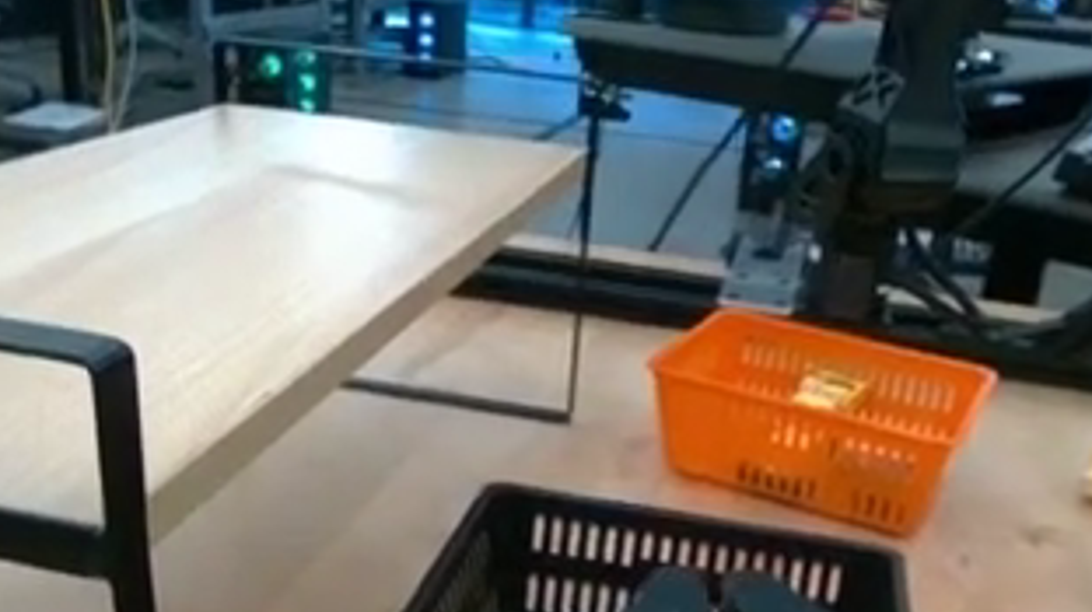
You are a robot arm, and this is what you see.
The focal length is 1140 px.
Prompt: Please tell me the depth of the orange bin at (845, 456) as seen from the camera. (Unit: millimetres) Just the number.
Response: 536

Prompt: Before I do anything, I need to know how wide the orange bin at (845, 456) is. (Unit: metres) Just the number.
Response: 0.143

